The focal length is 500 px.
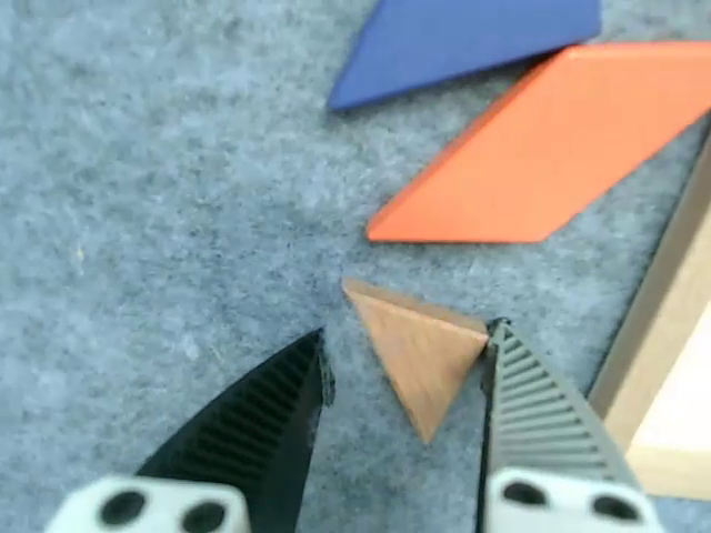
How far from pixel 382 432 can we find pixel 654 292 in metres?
0.071

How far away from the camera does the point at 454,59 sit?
0.267 ft

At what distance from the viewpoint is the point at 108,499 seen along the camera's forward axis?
0.073 meters

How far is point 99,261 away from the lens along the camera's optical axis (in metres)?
0.109

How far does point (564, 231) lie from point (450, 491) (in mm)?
80

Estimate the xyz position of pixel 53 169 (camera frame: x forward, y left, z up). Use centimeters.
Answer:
(10.0, 6.0, 1.9)

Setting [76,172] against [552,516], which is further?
[76,172]

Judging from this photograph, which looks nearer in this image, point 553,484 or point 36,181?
point 553,484

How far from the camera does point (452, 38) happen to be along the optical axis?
0.080m

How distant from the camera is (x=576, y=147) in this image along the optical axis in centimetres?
8.8

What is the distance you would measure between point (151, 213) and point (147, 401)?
51mm

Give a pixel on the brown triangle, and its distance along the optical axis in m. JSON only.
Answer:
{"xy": [419, 347], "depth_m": 0.109}

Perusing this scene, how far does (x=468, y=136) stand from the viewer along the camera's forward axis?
91 millimetres

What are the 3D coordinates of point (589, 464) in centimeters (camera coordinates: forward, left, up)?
(8.0, -3.7, -3.1)

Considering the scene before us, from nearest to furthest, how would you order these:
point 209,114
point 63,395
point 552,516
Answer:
point 552,516 → point 209,114 → point 63,395

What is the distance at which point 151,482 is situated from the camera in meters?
0.076

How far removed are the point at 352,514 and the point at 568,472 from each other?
83mm

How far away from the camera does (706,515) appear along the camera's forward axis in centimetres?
14.3
